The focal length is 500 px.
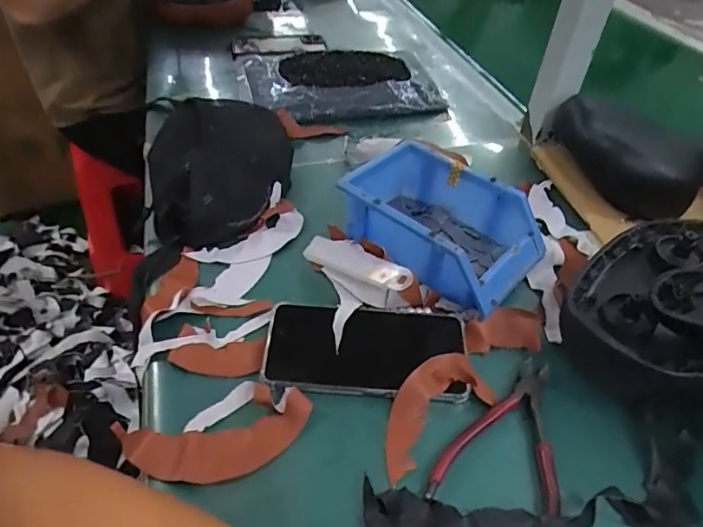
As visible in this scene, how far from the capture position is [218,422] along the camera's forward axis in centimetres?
37.2

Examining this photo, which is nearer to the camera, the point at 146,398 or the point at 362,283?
the point at 146,398

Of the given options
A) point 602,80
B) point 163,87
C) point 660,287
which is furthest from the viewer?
point 602,80

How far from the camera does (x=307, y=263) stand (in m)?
0.501

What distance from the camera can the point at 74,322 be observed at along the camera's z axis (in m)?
1.292

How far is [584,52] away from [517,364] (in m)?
0.422

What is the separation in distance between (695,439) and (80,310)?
135.8 centimetres

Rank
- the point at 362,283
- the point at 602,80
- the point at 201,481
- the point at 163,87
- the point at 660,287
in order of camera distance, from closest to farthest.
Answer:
the point at 201,481 → the point at 660,287 → the point at 362,283 → the point at 163,87 → the point at 602,80

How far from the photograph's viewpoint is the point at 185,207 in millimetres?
506

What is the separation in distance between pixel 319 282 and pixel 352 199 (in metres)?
0.085

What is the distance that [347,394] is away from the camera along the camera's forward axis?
15.35 inches

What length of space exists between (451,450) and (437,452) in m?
0.010

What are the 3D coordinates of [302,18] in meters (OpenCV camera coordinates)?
(-0.111, -0.552, 1.124)

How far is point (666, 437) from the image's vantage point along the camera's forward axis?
0.378 metres

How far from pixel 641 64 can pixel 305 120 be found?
5.049ft

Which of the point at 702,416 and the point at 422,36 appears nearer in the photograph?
the point at 702,416

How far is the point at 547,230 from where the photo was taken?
0.553m

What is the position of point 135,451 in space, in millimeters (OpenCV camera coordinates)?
(-149, 129, 344)

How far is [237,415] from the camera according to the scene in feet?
1.234

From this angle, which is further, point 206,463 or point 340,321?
point 340,321

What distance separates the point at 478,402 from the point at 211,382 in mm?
214

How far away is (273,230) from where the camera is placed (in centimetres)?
53.1

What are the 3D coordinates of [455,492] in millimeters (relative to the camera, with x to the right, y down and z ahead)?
(71, 157, 341)
